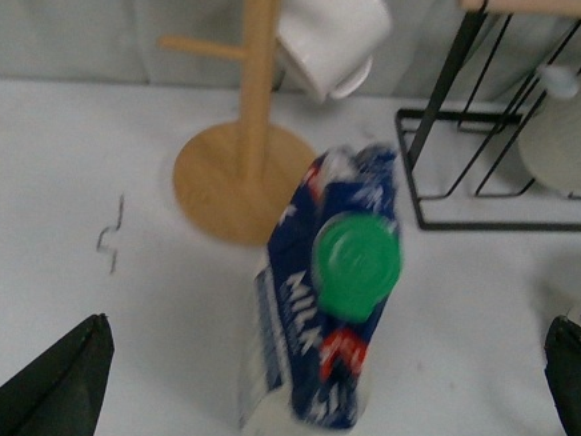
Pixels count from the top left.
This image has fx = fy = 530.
1. Please report the offset of the cup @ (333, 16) from the fingertips as a signed x, y, z triple in inches along the camera axes x right, y down, z forward.
[1.2, -5.6, 9.0]
